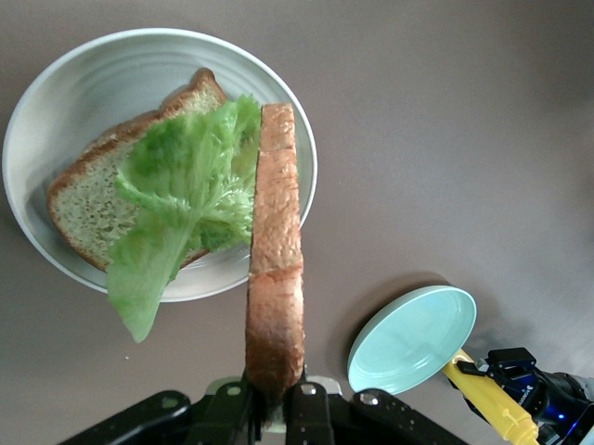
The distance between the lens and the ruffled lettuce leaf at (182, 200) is 23.1 centimetres.
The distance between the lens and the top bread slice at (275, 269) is 11.8 centimetres.
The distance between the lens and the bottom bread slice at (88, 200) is 22.5 centimetres.
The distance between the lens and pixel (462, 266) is 46.4 centimetres.
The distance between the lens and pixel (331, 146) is 30.1 centimetres.
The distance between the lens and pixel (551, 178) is 43.8 centimetres.
